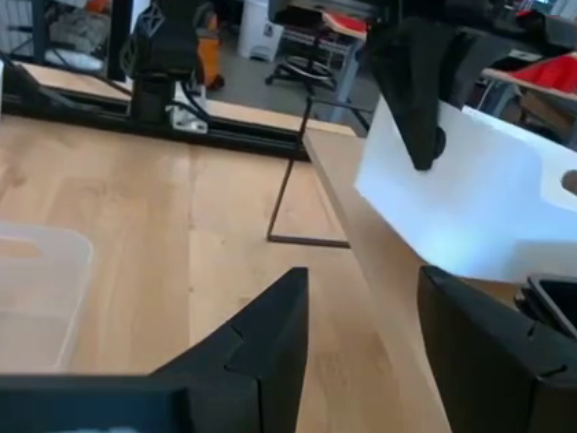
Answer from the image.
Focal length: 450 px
How far are the spot at (x=198, y=146) and the spot at (x=238, y=47) from each other (inches)? Just the number. -> 128.6
Checking: how far is the spot at (x=238, y=47) from my camera right now (inches)? Just the number. -> 143.9
What's the distance to the spot at (x=287, y=323) from the camera position (inches)? Just the number. -> 2.9
Can you tell if the spot at (x=243, y=62) is closer to the camera than the spot at (x=85, y=37)? Reply YES or NO. -> NO
please estimate depth for the spot at (x=198, y=146)
(in inches) Just the number. -> 26.3
how far is the spot at (x=157, y=334) from the spot at (x=153, y=51) in real life
(in inches) Just the number. -> 14.8
Based on this photo, what's the distance between the spot at (x=85, y=37) and the spot at (x=243, y=62) (inches)? Just the number. -> 53.0
Which of the two, the spot at (x=153, y=51) or the spot at (x=157, y=334), is further from the camera? -> spot at (x=153, y=51)
